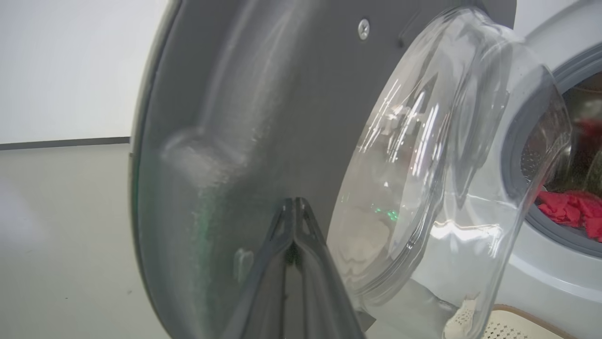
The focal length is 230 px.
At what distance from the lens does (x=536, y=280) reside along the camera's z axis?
39.0 cm

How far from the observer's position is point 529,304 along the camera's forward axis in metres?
0.409

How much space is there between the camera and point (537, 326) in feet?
1.310

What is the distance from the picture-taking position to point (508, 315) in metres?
0.427

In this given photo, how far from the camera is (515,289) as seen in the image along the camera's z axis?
0.419 m

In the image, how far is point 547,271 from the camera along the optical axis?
1.266ft

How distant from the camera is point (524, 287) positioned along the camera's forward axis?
0.406 meters

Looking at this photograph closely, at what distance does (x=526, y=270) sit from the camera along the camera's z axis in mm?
399
